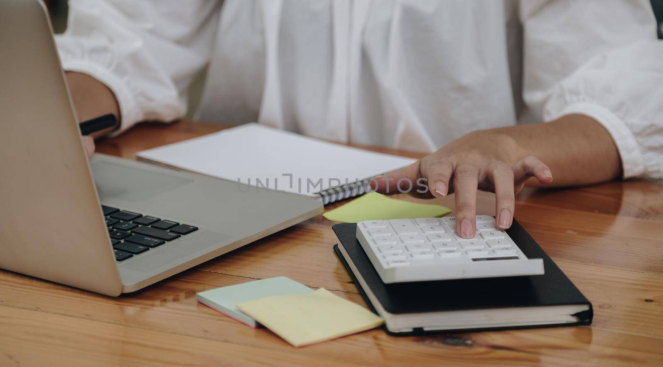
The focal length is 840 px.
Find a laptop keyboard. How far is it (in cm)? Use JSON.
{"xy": [140, 232], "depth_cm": 65.7}
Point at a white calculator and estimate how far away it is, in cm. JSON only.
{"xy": [441, 251], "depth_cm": 58.8}
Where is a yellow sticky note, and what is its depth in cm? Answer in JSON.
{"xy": [310, 316], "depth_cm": 56.3}
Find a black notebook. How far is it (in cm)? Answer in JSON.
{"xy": [467, 295], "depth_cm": 55.8}
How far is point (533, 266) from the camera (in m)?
0.57
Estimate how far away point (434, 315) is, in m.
0.55
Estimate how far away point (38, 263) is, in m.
0.60
